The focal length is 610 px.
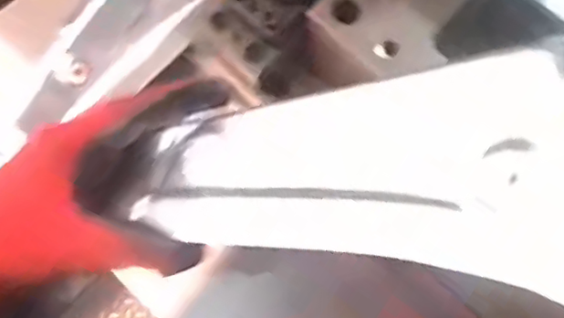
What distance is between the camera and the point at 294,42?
490 mm

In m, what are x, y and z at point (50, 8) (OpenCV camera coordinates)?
(-0.264, -0.173, 0.740)

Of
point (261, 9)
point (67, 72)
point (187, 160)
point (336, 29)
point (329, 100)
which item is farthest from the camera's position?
point (67, 72)

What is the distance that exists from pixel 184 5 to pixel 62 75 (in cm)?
13.8

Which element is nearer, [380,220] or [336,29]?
[380,220]

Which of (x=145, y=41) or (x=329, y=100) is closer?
(x=329, y=100)

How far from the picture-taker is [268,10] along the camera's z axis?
48.1 centimetres

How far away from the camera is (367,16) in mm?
426

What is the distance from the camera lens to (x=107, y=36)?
0.64m

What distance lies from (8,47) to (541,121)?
26.36 inches

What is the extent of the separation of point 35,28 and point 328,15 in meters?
0.45

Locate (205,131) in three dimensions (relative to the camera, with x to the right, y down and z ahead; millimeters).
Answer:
(-43, -16, 356)

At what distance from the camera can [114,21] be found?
636 millimetres

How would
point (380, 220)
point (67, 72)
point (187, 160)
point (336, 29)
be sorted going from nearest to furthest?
point (380, 220)
point (187, 160)
point (336, 29)
point (67, 72)

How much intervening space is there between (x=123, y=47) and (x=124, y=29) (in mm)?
17

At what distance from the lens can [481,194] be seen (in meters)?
0.24

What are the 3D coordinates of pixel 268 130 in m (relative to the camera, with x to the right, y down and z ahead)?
(-0.007, -0.016, 0.334)

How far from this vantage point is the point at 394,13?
16.66 inches

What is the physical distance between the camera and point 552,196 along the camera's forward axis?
0.23 meters

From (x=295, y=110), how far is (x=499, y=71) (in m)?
0.11

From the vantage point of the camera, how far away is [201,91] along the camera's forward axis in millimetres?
344

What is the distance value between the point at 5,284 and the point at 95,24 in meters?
0.35

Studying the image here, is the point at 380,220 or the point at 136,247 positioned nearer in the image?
the point at 380,220
